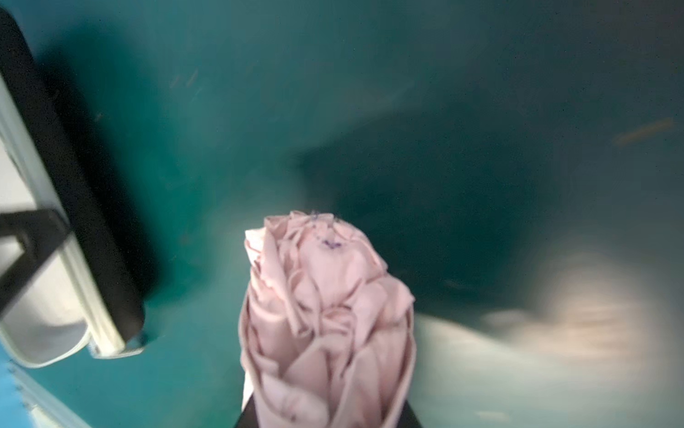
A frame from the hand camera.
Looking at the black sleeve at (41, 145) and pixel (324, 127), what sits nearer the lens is pixel (324, 127).
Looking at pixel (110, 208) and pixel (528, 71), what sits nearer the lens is pixel (528, 71).
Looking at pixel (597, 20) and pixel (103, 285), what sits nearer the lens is pixel (597, 20).
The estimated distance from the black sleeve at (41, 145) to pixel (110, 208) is 1.8 inches.
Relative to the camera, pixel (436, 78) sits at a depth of 3.6 inches.
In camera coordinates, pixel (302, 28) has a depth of 3.9 inches.
